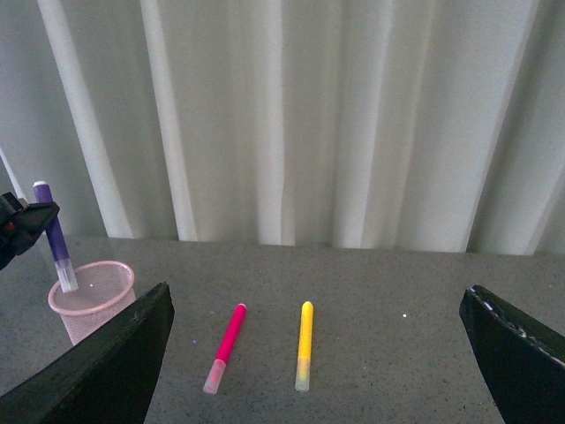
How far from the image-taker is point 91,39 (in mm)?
514

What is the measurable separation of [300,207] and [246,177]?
0.12 metres

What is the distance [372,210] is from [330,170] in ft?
0.33

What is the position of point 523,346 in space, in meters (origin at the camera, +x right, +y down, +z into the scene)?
(0.052, 0.028, 0.076)

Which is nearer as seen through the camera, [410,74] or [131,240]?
[410,74]

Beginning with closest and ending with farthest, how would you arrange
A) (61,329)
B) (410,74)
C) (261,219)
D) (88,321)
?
(88,321) → (61,329) → (410,74) → (261,219)

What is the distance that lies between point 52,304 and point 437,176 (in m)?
0.57

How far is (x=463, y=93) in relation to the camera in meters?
0.51

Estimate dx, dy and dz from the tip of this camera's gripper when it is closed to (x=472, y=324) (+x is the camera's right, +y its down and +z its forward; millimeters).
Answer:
(43, 7, -7)

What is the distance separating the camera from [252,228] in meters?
0.71

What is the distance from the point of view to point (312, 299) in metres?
0.53

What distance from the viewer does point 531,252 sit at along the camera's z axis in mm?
626

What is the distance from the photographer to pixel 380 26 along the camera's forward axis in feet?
1.55

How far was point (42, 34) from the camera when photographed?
1.835ft

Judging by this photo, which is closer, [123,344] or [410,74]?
[123,344]

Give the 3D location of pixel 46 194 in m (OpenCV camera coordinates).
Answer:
(-0.241, -0.022, 0.356)

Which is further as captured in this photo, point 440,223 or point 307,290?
point 440,223

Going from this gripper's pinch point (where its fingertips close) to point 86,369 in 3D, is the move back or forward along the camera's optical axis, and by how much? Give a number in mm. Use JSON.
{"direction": "back", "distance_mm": 35}

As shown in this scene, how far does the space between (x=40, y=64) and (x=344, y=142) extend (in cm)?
52.6

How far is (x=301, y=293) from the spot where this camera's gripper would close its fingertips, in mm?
451

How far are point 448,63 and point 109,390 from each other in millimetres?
574

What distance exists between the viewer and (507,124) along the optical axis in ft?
1.78

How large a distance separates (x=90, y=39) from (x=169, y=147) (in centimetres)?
18.8

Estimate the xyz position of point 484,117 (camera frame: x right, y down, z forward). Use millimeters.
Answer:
(293, -143, 508)

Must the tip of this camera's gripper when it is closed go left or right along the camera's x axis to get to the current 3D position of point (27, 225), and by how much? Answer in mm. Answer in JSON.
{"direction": "left", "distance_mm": 256}

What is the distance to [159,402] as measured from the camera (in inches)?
15.02

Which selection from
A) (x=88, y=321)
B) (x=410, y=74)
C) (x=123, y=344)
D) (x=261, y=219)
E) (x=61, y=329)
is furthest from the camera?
(x=261, y=219)
